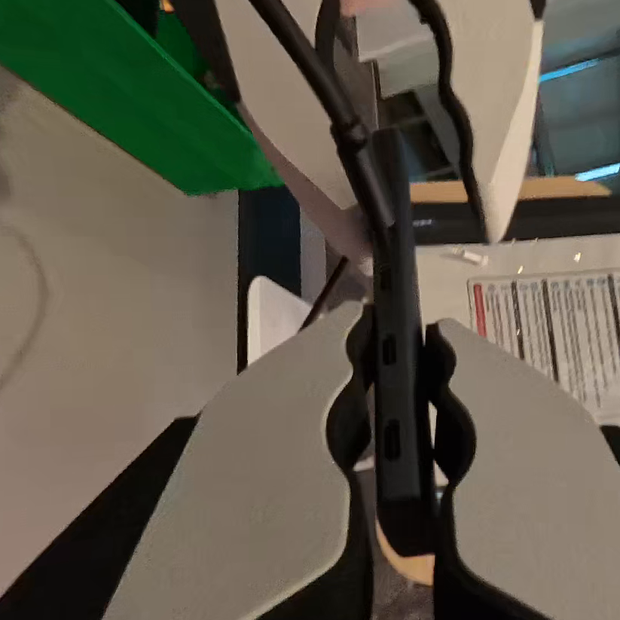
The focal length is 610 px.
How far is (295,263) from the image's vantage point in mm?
681

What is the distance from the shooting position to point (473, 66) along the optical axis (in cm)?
14.8

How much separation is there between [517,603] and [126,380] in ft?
1.305

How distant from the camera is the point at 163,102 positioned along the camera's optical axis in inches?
16.04

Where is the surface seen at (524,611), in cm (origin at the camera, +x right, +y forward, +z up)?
(2.4, 6.2, -3.4)

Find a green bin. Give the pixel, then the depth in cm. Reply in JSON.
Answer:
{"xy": [41, 6], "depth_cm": 34.6}

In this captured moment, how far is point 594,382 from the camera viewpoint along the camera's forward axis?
463 mm

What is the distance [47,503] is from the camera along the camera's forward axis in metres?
0.363

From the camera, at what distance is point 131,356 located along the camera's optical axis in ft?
1.452

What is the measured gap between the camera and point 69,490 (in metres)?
0.378

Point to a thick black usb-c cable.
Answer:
[284,37]

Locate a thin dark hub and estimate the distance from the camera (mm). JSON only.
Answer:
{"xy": [397, 413], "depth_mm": 106}

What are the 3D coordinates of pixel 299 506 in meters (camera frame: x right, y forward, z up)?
(-0.001, 0.080, -0.026)

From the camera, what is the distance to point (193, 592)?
71 millimetres

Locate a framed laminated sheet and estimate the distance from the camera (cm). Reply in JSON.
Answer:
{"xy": [589, 350], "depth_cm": 47.3}
